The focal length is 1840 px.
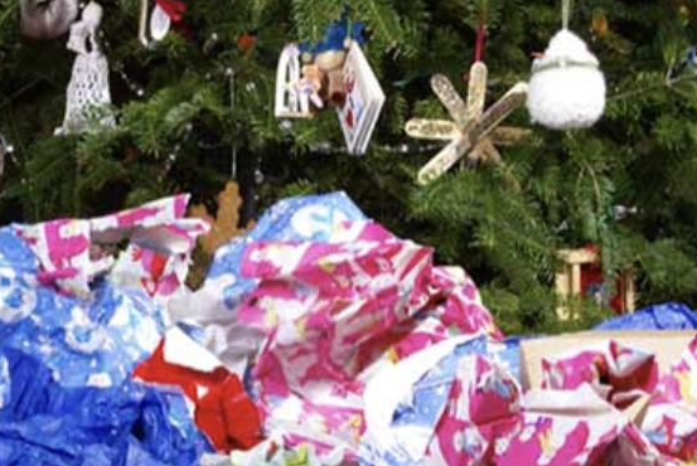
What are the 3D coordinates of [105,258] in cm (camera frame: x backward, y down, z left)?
(-230, 3, 31)

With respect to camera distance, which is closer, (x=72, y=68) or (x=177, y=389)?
(x=177, y=389)

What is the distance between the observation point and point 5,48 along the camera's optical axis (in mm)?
2754

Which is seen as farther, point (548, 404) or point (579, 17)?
point (579, 17)

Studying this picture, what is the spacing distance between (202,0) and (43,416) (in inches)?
30.4

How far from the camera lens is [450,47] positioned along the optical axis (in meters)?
2.58

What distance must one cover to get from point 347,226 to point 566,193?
429 millimetres

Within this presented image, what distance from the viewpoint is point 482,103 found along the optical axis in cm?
246

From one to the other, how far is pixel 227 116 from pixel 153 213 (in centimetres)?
23

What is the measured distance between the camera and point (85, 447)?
1.95m

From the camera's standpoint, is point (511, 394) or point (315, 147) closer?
point (511, 394)

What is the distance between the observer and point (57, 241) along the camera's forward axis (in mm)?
2253

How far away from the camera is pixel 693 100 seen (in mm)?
2561

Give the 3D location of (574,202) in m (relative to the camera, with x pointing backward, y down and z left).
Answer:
(-2.55, -0.04, -0.31)

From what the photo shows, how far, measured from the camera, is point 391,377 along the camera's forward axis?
2.11 meters

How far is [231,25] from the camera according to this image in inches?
100

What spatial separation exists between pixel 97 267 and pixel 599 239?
0.71 m

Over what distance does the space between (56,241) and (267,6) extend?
1.54ft

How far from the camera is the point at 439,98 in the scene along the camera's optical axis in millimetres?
2515

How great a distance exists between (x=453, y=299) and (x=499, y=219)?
23 centimetres

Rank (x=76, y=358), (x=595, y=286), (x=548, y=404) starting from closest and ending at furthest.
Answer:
(x=548, y=404)
(x=76, y=358)
(x=595, y=286)

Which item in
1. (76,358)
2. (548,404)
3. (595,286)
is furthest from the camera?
(595,286)

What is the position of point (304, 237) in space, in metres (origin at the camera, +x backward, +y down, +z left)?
(-2.25, 0.01, 0.05)
